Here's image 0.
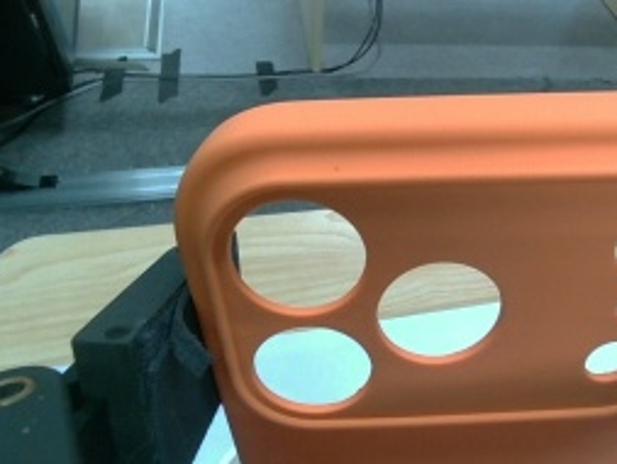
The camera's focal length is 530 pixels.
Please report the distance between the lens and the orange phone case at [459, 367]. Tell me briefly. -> Approximately 3.1 inches.
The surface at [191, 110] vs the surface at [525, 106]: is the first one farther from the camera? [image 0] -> yes
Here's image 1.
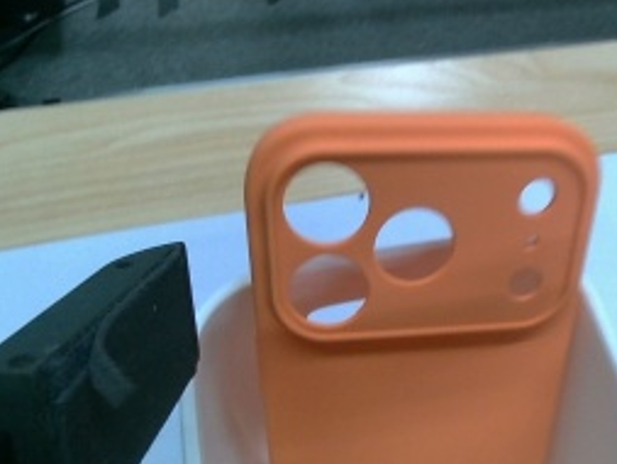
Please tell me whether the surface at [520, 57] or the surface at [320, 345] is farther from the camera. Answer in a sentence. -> I think the surface at [520, 57].
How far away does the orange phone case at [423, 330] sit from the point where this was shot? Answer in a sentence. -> The orange phone case at [423, 330] sits about 4.6 inches away.
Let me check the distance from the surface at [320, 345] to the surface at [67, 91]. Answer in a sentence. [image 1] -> The distance is about 53.1 inches.
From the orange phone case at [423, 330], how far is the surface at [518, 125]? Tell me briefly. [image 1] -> 1.9 inches
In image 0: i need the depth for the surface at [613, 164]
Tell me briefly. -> 2.4 inches from the camera.
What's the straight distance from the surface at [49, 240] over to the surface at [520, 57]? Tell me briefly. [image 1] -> About 11.4 inches apart.
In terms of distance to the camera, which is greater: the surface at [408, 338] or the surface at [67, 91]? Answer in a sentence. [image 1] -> I think the surface at [67, 91].
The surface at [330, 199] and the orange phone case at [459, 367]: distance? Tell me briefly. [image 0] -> Best guess: 1.3 inches.
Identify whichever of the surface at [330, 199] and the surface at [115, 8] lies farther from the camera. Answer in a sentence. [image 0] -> The more distant is the surface at [115, 8].
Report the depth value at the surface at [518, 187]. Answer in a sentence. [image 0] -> It's roughly 2.5 inches from the lens.
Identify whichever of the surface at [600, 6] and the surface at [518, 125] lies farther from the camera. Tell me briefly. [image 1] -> The surface at [600, 6].
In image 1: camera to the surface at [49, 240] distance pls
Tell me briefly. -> Estimated at 10.9 inches.
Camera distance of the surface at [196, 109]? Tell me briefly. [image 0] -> 59.2 inches, roughly.
